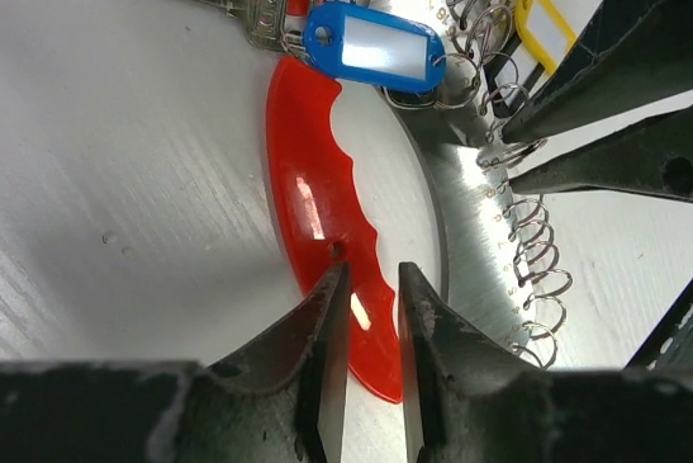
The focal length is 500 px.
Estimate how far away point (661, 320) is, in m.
0.27
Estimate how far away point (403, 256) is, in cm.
17.1
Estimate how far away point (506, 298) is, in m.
0.20
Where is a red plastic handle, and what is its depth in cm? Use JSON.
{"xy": [324, 225], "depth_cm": 15.2}
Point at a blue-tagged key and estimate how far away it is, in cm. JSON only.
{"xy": [352, 43], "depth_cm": 14.4}
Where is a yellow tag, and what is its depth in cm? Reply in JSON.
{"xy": [544, 31], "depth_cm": 19.9}
